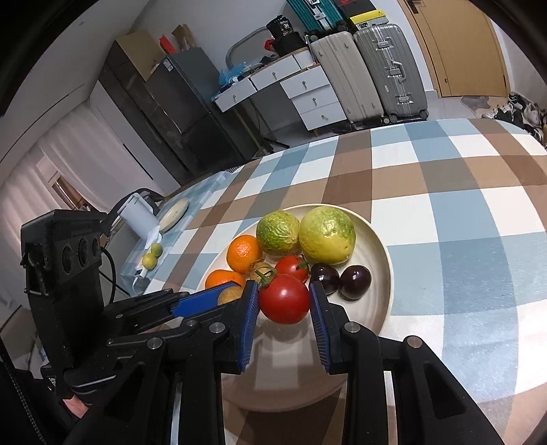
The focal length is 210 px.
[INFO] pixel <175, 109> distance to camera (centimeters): 157.9
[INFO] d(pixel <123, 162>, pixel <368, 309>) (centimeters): 350.7
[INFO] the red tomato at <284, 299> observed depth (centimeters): 11.1
